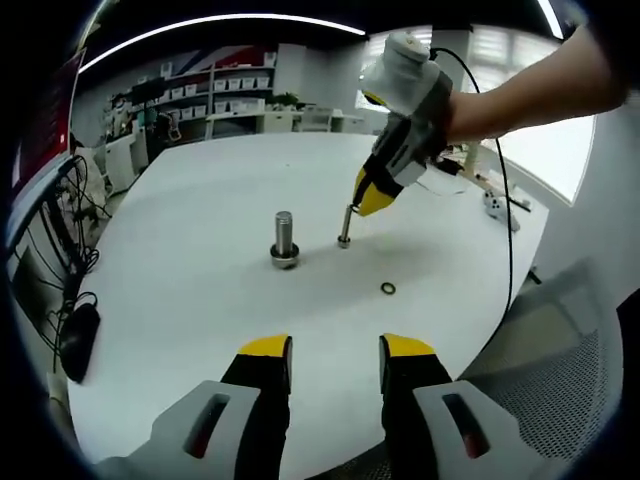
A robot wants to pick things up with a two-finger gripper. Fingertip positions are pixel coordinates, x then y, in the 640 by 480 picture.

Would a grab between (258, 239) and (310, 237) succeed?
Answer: Yes

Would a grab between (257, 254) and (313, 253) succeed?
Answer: No

